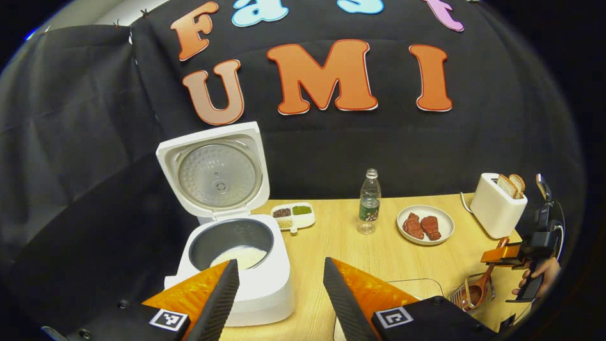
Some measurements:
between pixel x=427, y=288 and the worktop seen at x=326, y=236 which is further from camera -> The worktop seen at x=326, y=236.
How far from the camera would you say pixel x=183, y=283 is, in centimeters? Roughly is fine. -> Approx. 9 centimeters.
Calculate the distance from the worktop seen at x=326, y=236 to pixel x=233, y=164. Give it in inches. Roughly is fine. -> Approx. 15 inches.
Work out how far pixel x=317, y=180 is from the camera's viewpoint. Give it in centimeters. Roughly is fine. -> Approx. 83 centimeters.
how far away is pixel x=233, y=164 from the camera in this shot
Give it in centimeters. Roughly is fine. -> Approx. 44 centimeters.
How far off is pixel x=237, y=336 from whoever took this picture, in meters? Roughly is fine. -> Approx. 0.28 meters.
